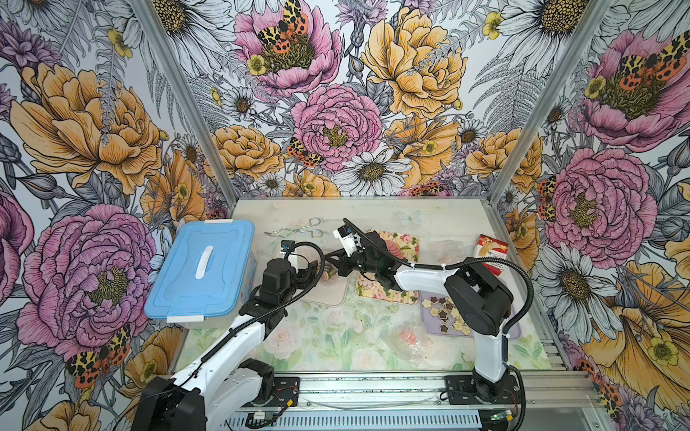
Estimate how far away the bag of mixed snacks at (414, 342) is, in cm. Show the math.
Endpoints: (389, 342), (438, 342)
Actual size ~ 15.7 cm
Size in the image = 438 - 389 = 49 px
Focal length ~ 270 px
Depth = focal length * actual size / size in the image = 270 * 15.7 / 49 = 86.5 cm
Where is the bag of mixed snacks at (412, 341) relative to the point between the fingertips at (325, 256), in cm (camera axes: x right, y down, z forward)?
26.5, 24.0, -7.8
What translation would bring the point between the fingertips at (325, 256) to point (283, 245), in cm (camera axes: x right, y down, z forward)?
-9.3, -4.9, -15.9
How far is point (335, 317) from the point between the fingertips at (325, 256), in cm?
20.2
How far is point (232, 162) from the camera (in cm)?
113.1
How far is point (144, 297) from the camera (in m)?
0.743
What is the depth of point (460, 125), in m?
1.014
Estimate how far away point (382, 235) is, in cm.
110.4
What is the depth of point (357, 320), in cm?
88.9
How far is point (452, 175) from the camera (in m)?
1.195
